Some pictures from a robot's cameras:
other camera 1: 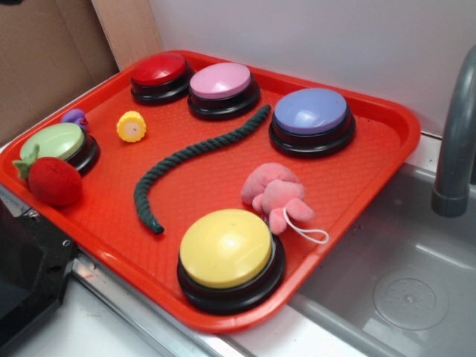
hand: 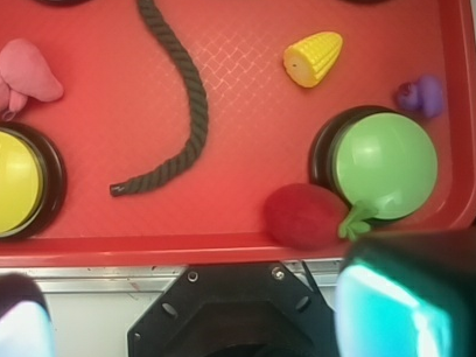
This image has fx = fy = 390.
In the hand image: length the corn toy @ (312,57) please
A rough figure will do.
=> 44 mm
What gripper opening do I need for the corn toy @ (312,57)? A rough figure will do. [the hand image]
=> 28 mm
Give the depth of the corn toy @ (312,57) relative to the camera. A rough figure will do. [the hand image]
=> 254 mm
